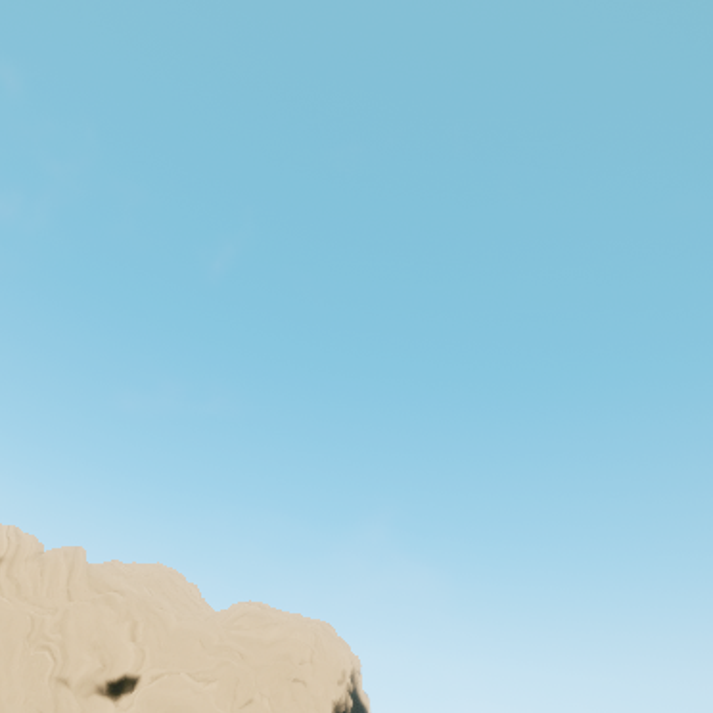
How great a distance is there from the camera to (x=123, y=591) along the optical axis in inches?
1518

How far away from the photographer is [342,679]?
37.6 m

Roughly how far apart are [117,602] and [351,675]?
16322 millimetres

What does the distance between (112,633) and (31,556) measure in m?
10.1

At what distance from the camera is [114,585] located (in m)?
41.1

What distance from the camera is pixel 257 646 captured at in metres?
37.7

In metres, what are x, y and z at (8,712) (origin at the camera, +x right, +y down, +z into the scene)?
(-19.20, 19.88, 29.65)

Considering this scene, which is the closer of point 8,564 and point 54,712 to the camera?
point 54,712

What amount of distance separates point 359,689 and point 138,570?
1051 inches

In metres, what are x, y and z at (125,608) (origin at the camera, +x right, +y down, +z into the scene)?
(-15.34, 17.00, 37.19)

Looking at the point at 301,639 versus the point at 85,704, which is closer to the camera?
the point at 85,704

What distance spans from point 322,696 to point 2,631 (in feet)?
65.8

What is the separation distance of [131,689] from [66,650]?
183 inches

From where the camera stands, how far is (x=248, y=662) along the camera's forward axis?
36.0 meters

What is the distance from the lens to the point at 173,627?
38.6 m

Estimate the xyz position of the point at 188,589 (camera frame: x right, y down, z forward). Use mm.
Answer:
(-17476, 24588, 59062)

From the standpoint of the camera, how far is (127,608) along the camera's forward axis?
37347 millimetres

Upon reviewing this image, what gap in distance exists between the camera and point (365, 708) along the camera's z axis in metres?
41.9

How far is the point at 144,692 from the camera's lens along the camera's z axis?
32.7 metres

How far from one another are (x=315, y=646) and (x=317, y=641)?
0.42 meters
